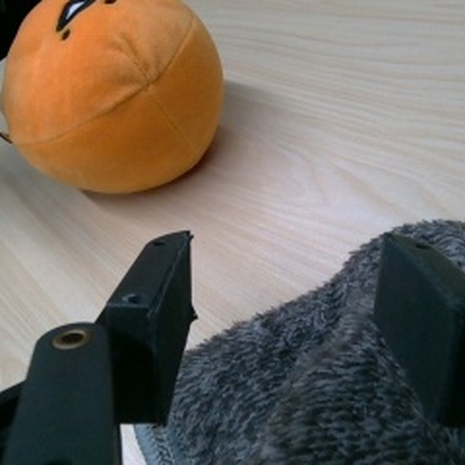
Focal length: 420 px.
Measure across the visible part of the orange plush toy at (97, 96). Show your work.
True span ≈ 11.8 cm
Opposite edges: (0, 96), (221, 96)
Span in the image = 221 - 0 = 221 px
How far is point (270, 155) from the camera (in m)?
0.252
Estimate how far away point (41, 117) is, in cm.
20.8
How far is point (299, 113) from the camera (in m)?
0.268
